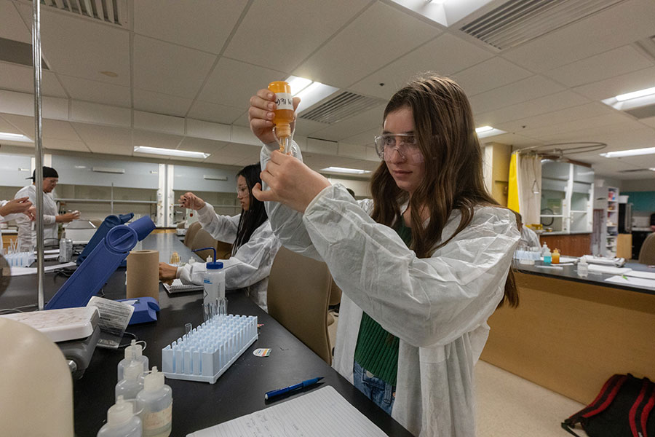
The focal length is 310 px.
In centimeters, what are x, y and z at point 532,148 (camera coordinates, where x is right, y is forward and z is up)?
(345, 522, 117)

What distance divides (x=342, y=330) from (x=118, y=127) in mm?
4491

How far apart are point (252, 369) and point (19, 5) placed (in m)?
2.68

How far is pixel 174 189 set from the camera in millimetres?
6754

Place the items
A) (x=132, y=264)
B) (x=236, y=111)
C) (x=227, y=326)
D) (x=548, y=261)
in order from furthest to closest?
1. (x=236, y=111)
2. (x=548, y=261)
3. (x=132, y=264)
4. (x=227, y=326)

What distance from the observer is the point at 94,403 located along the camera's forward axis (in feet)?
1.86

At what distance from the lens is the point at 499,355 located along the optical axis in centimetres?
242

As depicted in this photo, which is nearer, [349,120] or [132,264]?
[132,264]

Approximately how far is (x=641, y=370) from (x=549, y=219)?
5.68 meters

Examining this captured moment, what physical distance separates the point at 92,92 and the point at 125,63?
1116 mm

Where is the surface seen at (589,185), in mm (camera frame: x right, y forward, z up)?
(6076, 7207, 769)

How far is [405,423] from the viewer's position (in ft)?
2.33

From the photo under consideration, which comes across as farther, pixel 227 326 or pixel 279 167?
pixel 227 326

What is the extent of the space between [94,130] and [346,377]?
4878 millimetres

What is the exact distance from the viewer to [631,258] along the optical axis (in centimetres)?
836

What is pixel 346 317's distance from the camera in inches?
37.0

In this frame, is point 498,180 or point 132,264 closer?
point 132,264

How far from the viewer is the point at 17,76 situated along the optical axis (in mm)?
3023

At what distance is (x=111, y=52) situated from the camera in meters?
2.45

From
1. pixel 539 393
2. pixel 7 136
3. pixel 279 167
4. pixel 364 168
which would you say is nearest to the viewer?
pixel 279 167

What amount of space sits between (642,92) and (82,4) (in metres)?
4.95

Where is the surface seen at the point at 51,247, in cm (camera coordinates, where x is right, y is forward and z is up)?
(-246, 276, -26)

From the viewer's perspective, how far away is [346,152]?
578 centimetres
